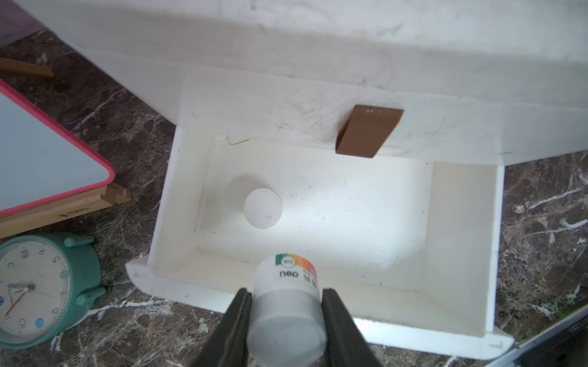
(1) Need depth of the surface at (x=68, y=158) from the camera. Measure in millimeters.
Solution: In this image, the depth of the surface at (x=68, y=158) is roughly 196 mm.
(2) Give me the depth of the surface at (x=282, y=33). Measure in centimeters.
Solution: The surface at (x=282, y=33) appears at a camera distance of 5.5 cm.
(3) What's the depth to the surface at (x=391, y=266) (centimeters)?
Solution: The z-distance from the camera to the surface at (x=391, y=266) is 20.1 cm.
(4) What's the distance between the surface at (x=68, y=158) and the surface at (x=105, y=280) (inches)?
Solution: As the crow flies, the surface at (x=68, y=158) to the surface at (x=105, y=280) is 6.9 in.
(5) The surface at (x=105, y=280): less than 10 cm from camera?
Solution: No.
